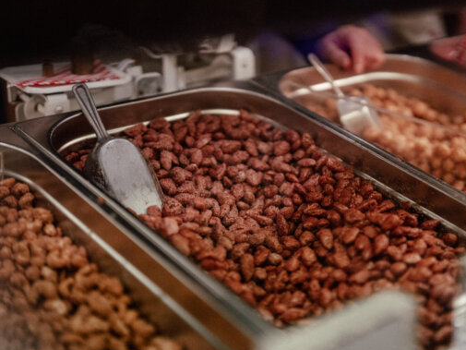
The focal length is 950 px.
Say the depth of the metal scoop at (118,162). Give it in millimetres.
Its depth is about 879 millimetres.
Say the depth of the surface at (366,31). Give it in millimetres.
Its depth is about 1121 millimetres.
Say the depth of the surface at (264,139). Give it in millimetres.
Its depth is about 1007 millimetres.
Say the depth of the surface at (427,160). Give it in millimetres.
Its depth is about 991 millimetres.
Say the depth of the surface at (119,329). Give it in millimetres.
Its depth is about 719 millimetres.
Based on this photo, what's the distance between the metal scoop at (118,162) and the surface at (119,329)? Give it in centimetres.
About 21 centimetres apart.
